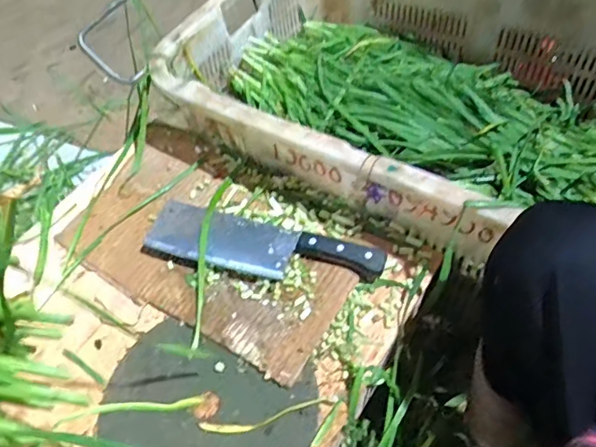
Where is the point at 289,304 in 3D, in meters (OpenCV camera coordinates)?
(-0.009, 0.086, 0.538)

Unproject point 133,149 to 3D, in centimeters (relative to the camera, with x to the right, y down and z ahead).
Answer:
(-22.8, -10.2, 70.2)

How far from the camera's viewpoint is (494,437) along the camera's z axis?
1.515 ft

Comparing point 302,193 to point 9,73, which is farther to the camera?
point 9,73

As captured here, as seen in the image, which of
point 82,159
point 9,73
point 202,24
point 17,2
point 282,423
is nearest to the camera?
point 282,423

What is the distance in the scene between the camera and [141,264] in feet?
1.913

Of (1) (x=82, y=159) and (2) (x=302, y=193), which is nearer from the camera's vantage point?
(2) (x=302, y=193)

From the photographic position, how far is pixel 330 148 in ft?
1.765

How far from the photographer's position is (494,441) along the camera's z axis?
1.523ft

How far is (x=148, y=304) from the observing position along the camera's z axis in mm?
559

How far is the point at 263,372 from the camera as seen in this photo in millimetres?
502

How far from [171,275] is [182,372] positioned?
113mm

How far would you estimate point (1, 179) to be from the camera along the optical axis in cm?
98.5

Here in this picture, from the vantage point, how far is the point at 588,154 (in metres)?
0.681

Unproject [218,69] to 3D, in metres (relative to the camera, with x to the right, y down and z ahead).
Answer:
(-0.121, -0.233, 0.768)

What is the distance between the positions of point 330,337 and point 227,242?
6.18 inches

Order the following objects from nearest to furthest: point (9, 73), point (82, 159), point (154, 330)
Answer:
point (154, 330), point (82, 159), point (9, 73)

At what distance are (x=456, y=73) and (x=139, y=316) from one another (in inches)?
21.83

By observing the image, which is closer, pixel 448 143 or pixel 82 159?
pixel 448 143

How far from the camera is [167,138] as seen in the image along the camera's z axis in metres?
0.704

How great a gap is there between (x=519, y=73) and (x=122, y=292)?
2.281 feet

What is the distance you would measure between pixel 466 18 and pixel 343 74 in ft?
0.764

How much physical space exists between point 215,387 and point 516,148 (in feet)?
1.510
